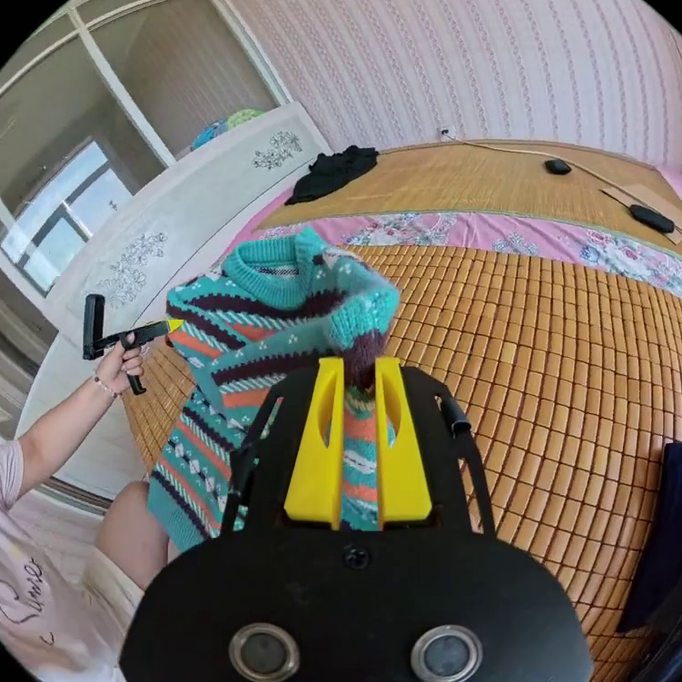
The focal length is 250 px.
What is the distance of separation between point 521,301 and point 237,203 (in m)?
1.374

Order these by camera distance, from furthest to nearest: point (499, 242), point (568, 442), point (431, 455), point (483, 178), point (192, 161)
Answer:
1. point (192, 161)
2. point (483, 178)
3. point (499, 242)
4. point (568, 442)
5. point (431, 455)

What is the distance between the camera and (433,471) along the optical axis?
0.063 metres

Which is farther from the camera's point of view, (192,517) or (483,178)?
(483,178)

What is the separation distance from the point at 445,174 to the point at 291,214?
71.5cm

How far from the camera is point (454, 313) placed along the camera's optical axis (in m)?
0.430

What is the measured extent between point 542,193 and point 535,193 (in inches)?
0.96

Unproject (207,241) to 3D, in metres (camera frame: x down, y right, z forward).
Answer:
(-0.511, -0.682, 1.154)

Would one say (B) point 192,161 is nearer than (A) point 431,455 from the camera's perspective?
No

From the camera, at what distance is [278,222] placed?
1146mm

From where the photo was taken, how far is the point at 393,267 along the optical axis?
0.577 m

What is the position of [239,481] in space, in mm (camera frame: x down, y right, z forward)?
(41, -31, 65)

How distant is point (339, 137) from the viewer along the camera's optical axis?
140.5cm

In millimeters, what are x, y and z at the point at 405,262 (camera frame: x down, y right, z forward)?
(-184, 148, 568)

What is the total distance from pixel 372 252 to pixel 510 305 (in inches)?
15.05

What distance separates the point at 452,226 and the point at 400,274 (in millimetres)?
218

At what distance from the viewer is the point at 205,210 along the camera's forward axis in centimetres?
110.0

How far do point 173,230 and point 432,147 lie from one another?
1.357 meters

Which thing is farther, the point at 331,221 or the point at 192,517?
the point at 331,221

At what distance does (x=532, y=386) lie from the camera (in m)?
0.296

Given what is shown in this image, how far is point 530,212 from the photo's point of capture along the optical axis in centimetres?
50.7

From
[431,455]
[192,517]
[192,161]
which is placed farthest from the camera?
[192,161]

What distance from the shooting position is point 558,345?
307 millimetres
